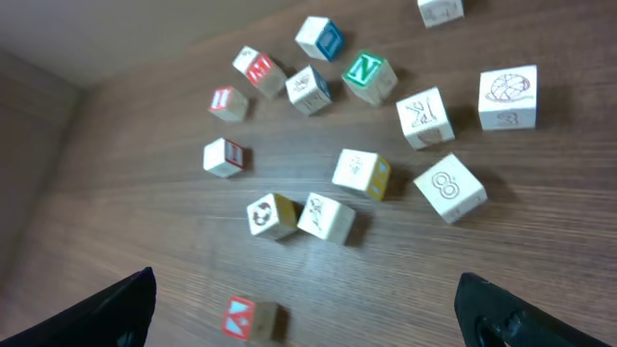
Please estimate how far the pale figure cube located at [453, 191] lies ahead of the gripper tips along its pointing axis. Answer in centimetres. 9.7 centimetres
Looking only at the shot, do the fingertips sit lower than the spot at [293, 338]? No
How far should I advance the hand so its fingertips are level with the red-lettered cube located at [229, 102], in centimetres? 28.6 centimetres
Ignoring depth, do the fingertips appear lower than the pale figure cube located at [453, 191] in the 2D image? Yes
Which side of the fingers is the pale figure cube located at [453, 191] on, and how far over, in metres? 0.090 metres to the right
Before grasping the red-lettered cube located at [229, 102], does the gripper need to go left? Yes
